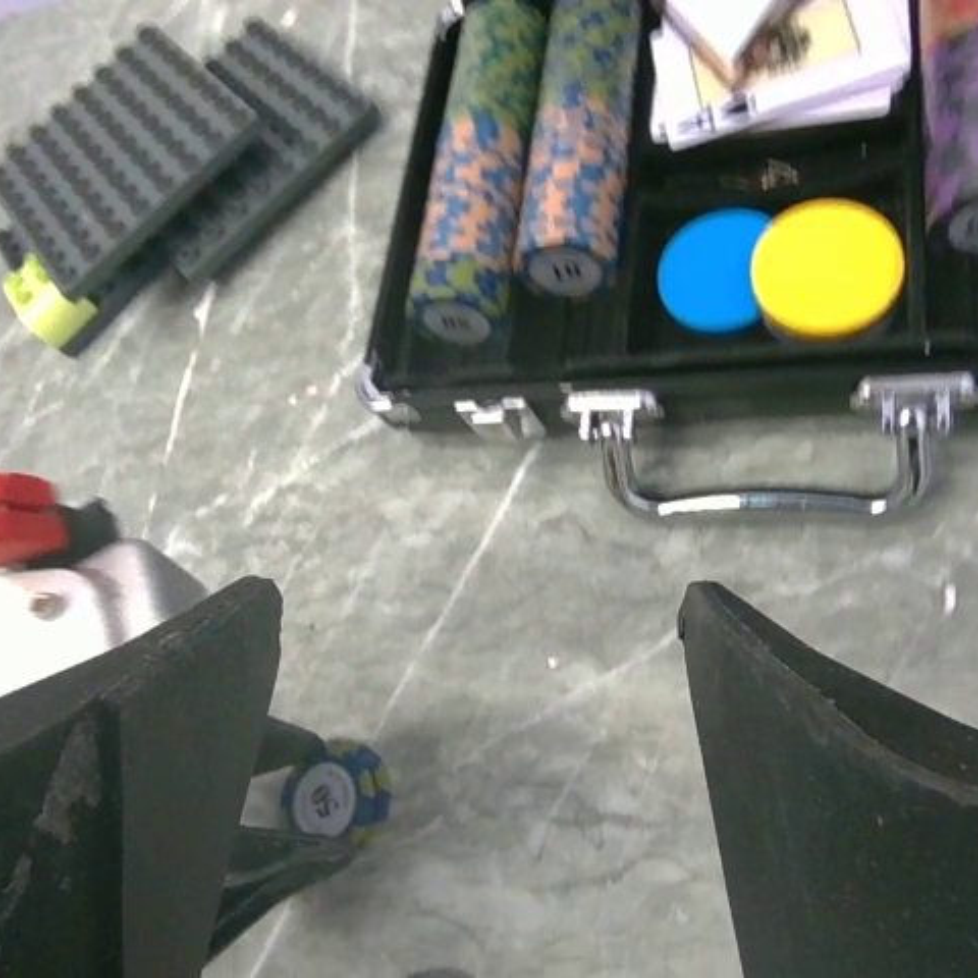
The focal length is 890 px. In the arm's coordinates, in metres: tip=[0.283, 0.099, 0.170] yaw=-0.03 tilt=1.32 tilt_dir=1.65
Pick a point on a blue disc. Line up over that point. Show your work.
Blue disc: at (708, 253)
Spot straight below the gripper: (695, 733)
Gap right in the picture ≈ 0.024 m
Gap up in the picture ≈ 0.172 m
Picture right, in the arm's axes = (cos(yaw), sin(yaw)) = (cos(-0.03), sin(-0.03)) = (1.000, -0.030)
Picture up, in the arm's axes = (-sin(yaw), cos(yaw)) = (0.030, 1.000)
Move = gap right × picture right + gap up × picture up = 0.024 × (1.000, -0.030) + 0.172 × (0.030, 1.000) = (0.029, 0.171) m
New position = tip + move = (0.283, 0.099) + (0.029, 0.171) = (0.312, 0.270) m
Distance to move = √(0.029² + 0.171²) = 0.173 m
Lined up to begin with (within 0.02 m)? 0.173 ≥ 0.02, so no
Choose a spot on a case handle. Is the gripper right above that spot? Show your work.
Case handle: at (917, 402)
Spot straight below the gripper: (695, 733)
Gap right in the picture ≈ 0.081 m
Gap up in the picture ≈ 0.085 m
Picture right, in the arm's axes = (cos(yaw), sin(yaw)) = (cos(-0.03), sin(-0.03)) = (1.000, -0.030)
Picture up, in the arm's axes = (-sin(yaw), cos(yaw)) = (0.030, 1.000)
Move = gap right × picture right + gap up × picture up = 0.081 × (1.000, -0.030) + 0.085 × (0.030, 1.000) = (0.084, 0.083) m
New position = tip + move = (0.283, 0.099) + (0.084, 0.083) = (0.367, 0.182) m
Distance to move = √(0.084² + 0.083²) = 0.118 m
Lined up (within 0.02 m)? 0.118 ≥ 0.02, so no
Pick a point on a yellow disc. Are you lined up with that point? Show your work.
Yellow disc: at (828, 253)
Spot straight below the gripper: (695, 733)
Gap right in the picture ≈ 0.064 m
Gap up in the picture ≈ 0.154 m
Picture right, in the arm's axes = (cos(yaw), sin(yaw)) = (cos(-0.03), sin(-0.03)) = (1.000, -0.030)
Picture up, in the arm's axes = (-sin(yaw), cos(yaw)) = (0.030, 1.000)
Move = gap right × picture right + gap up × picture up = 0.064 × (1.000, -0.030) + 0.154 × (0.030, 1.000) = (0.069, 0.152) m
New position = tip + move = (0.283, 0.099) + (0.069, 0.152) = (0.352, 0.251) m
Distance to move = √(0.069² + 0.152²) = 0.167 m
Lined up (within 0.02 m)? 0.167 ≥ 0.02, so no
